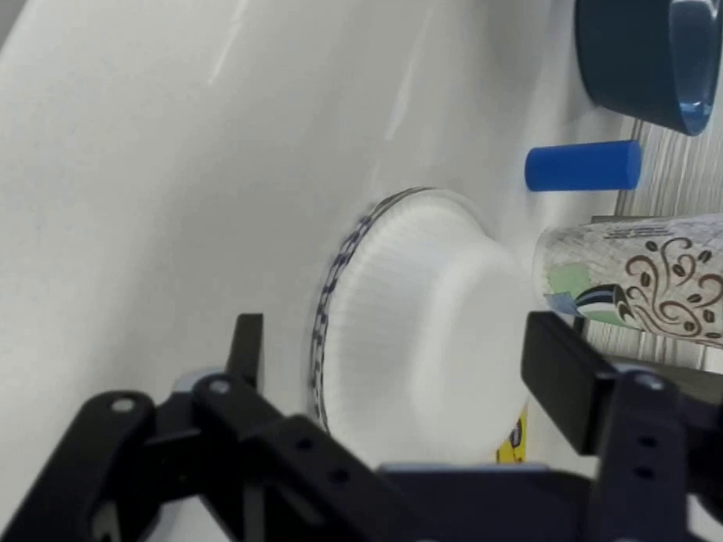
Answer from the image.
Q: Width of the blue cylinder at <582, 165> please. Answer in centimetres.
A: 2.9 centimetres
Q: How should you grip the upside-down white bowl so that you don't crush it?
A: Gently, by its rim
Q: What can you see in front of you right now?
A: An upturned white bowl with a patterned rim sits on a white surface between black gripper fingers, near a blue cylinder, a cup with a brown swirl design and a dark blue container.
Q: How far into the scene is the blue cylinder at <582, 165>, counting from the camera? Answer in centimetres.
A: 35.2 centimetres
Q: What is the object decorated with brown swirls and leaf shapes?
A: A patterned cup
